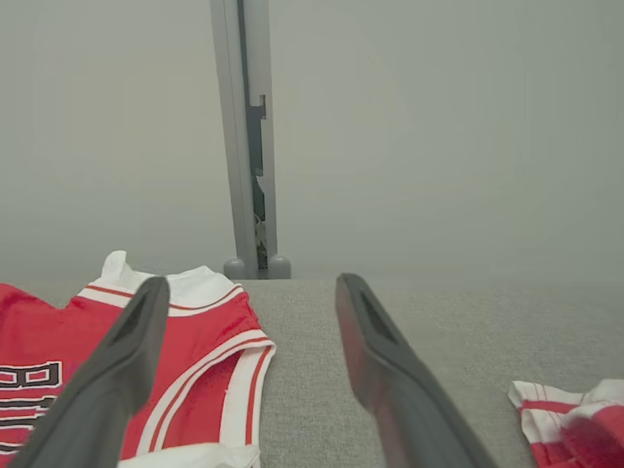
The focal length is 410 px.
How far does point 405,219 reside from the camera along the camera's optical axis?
0.688 m

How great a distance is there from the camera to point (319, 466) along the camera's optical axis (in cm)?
21.3

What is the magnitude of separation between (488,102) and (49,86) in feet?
2.055

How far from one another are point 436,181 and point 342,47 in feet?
0.792

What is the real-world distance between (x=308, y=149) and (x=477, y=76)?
0.245 m

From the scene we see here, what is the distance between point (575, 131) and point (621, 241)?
20.9 cm

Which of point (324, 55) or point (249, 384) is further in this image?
point (324, 55)

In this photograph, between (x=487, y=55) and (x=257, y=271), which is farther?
(x=257, y=271)

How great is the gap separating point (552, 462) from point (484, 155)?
0.506m

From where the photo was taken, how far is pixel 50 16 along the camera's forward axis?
52.5 centimetres

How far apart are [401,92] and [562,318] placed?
0.371 meters

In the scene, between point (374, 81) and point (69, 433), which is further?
point (374, 81)

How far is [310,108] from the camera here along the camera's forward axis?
609mm

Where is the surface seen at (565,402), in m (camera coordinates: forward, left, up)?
(0.255, -0.144, -0.097)

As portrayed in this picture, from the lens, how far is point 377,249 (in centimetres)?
70.9

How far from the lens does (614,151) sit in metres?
0.659

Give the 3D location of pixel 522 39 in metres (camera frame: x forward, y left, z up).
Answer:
(0.588, -0.271, 0.253)

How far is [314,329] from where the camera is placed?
324mm

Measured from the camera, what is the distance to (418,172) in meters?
0.656

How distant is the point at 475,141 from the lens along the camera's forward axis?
641 mm

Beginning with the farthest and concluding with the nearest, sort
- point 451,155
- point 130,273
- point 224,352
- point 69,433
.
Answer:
point 451,155
point 130,273
point 224,352
point 69,433

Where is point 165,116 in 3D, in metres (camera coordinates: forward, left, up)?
(0.592, 0.215, 0.174)

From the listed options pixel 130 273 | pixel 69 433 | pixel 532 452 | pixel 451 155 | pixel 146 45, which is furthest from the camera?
pixel 451 155
